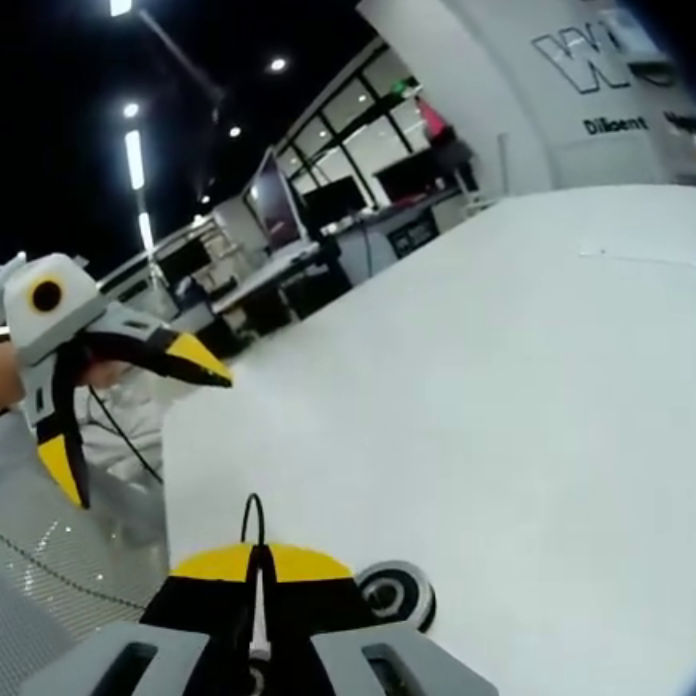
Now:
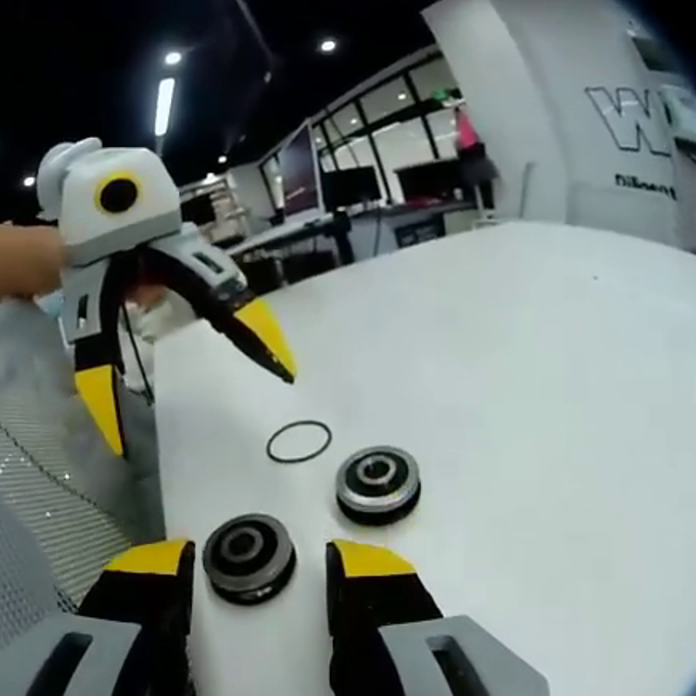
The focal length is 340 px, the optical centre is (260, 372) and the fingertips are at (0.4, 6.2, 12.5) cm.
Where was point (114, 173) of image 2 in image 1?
[38, 280]
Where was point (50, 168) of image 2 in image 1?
out of view
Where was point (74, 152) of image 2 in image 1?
[7, 271]
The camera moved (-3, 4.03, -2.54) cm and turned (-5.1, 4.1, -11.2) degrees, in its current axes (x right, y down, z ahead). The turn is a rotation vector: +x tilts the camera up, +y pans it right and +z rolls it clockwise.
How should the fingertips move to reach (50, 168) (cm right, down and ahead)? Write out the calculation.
Same point in image 1: out of view, so can't triangulate
Estimated depth ≈ 15.2 cm
Right of the camera ≈ -13.0 cm
Down from the camera ≈ -12.6 cm
Offset = (right, down, depth) − fingertips = (-13.0, -12.6, 15.2) − (0.4, 6.2, 12.5) = (-13.4, -18.8, 2.7) cm
Between the fingers? no
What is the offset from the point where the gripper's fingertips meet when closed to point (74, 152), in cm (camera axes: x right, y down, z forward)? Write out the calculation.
Same point in image 1: (7, 271)
Lens distortion: too large to triangulate
Estimated depth ≈ 15.8 cm
Right of the camera ≈ -11.8 cm
Down from the camera ≈ -14.0 cm
Offset = (right, down, depth) − fingertips = (-11.8, -14.0, 15.8) − (0.4, 6.2, 12.5) = (-12.2, -20.2, 3.3) cm
Between the fingers? no
